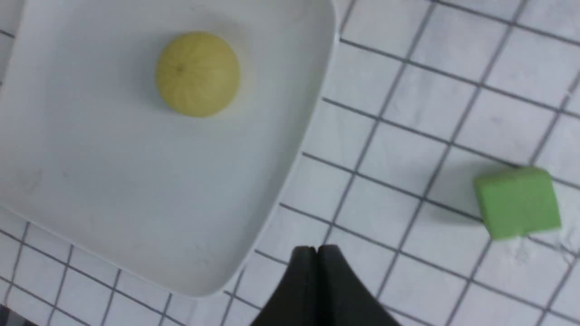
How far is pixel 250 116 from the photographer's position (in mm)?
289

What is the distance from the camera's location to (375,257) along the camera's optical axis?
281mm

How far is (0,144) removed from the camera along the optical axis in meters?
0.34

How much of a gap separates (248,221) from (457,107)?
0.519ft

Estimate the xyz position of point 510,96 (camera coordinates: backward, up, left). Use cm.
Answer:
(-25.1, 4.5, -12.9)

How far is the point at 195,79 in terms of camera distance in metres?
0.25

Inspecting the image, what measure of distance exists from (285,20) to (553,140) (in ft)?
0.60

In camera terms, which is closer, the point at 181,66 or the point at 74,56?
the point at 181,66

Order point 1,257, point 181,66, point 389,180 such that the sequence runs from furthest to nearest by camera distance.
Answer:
point 1,257 → point 389,180 → point 181,66

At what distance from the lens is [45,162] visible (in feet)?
1.08

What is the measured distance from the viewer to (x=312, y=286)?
0.298 feet

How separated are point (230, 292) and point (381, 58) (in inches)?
7.92

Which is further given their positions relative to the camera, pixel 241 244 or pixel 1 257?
pixel 1 257

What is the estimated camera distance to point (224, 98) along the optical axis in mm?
268

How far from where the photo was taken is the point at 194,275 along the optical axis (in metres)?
0.30

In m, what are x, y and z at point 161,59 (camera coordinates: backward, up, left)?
(-0.259, 0.070, 0.086)

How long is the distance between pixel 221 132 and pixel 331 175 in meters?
0.09

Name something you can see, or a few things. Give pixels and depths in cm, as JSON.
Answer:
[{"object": "plate", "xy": [290, 149], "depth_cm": 27.4}]
